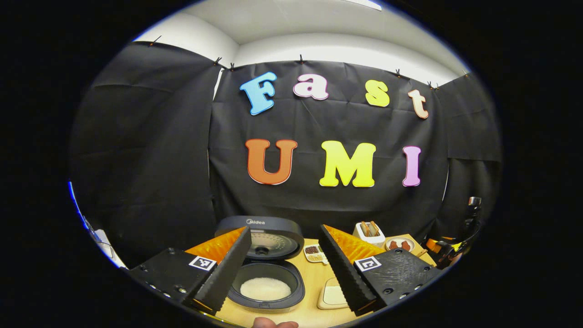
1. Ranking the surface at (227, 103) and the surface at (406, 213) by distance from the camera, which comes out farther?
surface at (227, 103)
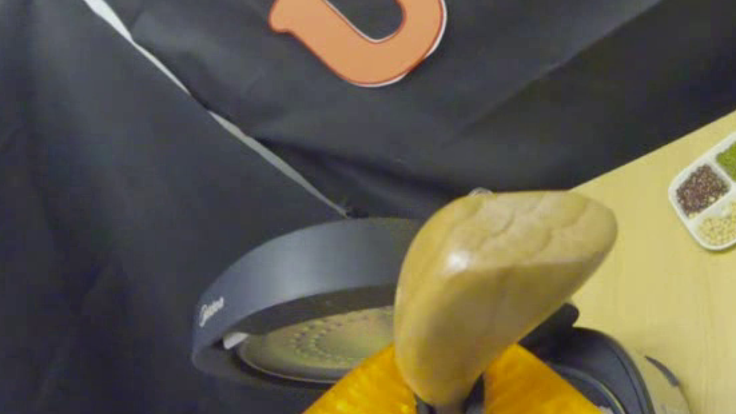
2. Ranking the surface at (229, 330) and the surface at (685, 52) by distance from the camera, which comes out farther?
surface at (685, 52)
